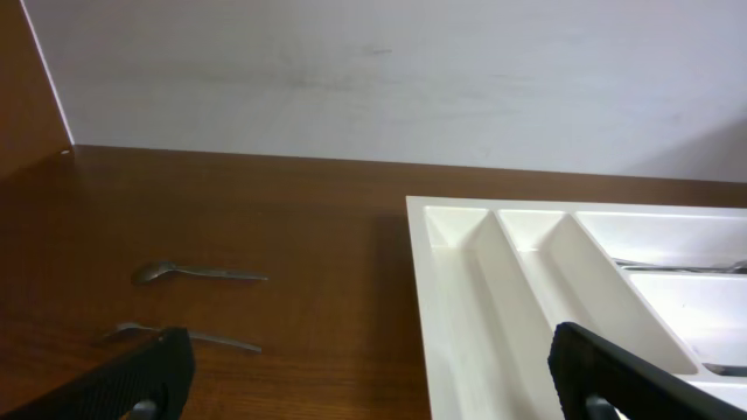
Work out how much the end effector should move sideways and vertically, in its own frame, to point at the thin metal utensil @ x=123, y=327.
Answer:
0.207 meters to the left, 0.150 meters down
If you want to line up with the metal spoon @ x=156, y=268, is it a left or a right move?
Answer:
left
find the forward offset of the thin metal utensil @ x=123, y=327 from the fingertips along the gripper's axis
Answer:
0.164 meters
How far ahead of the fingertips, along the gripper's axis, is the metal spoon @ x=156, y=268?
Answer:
0.238 meters
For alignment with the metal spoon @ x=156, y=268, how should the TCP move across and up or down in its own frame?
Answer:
0.216 meters to the left, 0.143 meters down
